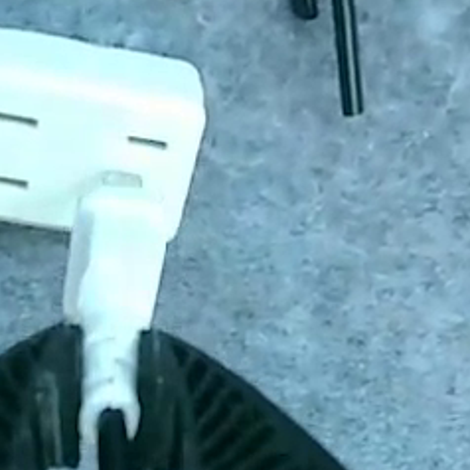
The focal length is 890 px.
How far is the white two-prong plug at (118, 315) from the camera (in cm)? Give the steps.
Physical size ≈ 1.4 cm
Endpoints: (64, 308), (148, 320)
Apparent size = √((148 − 64)² + (320 − 308)²) = 85 px
Depth = focal length × physical size ÷ apparent size = 890 × 1.4 ÷ 85 = 14.7 cm
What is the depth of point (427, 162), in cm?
17.5
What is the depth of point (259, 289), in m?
0.189
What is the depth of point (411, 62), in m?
0.165
